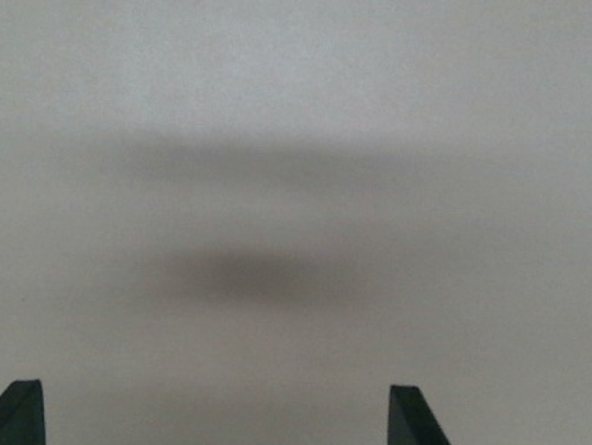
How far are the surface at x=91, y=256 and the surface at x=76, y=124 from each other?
My estimate is 0.096 meters.
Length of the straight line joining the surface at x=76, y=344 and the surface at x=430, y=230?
Looks like 0.276 meters.
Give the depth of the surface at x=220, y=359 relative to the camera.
It's 0.445 meters away.
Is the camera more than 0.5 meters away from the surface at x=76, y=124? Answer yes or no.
no
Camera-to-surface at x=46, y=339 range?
About 0.431 meters.
